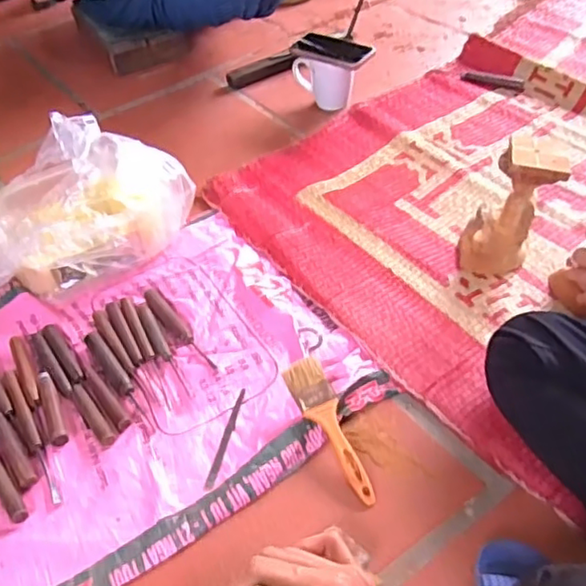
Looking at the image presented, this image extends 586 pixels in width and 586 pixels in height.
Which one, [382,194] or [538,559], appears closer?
[538,559]

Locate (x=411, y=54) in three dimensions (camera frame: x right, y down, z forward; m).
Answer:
(0.245, -0.495, 1.351)

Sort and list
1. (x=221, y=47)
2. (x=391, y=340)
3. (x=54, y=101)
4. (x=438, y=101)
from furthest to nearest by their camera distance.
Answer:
(x=221, y=47) > (x=54, y=101) > (x=438, y=101) > (x=391, y=340)

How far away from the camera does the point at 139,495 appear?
67.9 centimetres

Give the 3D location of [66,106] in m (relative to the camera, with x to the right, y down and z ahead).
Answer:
(-0.485, -0.397, 1.326)

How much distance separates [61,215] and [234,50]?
2.705 feet

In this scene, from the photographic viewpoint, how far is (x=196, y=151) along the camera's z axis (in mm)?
1154

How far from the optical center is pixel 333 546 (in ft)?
1.31

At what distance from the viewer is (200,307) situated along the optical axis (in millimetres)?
866

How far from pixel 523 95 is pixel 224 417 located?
2.837 feet

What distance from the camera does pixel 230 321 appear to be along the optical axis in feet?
2.78

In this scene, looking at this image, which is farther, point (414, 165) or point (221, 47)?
point (221, 47)

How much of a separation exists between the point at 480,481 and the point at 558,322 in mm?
190

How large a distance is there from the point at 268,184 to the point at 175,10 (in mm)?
515

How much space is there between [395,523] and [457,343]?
25.8 cm

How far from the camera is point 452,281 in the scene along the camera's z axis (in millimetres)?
879

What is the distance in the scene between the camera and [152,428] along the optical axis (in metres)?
0.73

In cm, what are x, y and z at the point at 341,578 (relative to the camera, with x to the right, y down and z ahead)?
(2.7, 15.9, 33.9)

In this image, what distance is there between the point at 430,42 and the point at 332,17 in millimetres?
271

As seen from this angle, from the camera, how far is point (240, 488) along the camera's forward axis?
0.67m

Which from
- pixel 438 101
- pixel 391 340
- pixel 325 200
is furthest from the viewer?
pixel 438 101

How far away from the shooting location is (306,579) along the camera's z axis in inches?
13.23

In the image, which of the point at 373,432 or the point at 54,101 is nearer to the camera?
the point at 373,432
